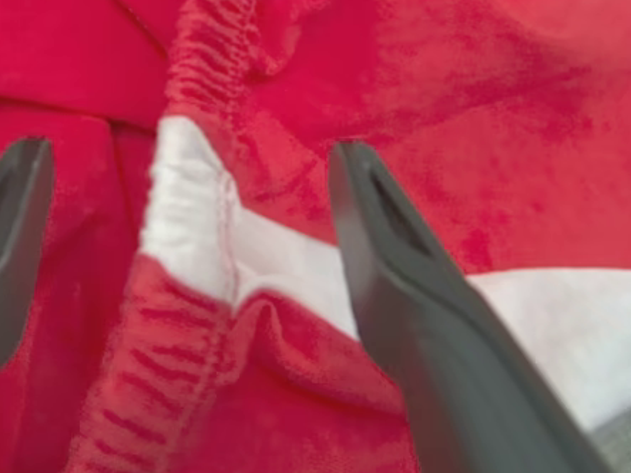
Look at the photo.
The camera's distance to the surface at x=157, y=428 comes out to 9.3 cm.
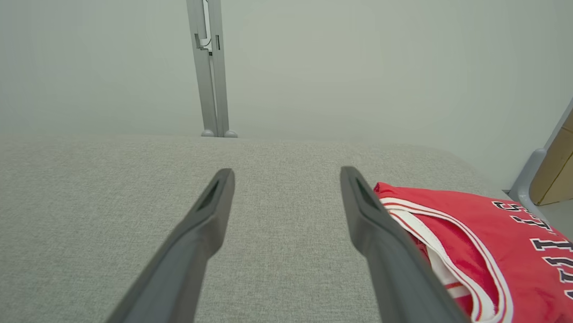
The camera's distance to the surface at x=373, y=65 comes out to 67.9 cm.
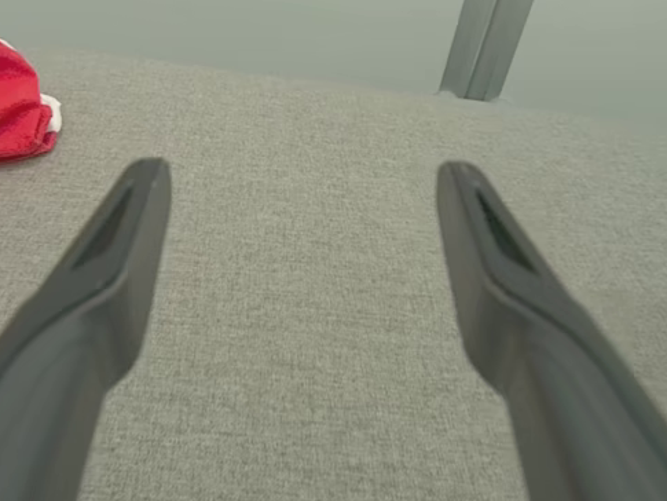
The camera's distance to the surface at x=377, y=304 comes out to 27.9 cm.
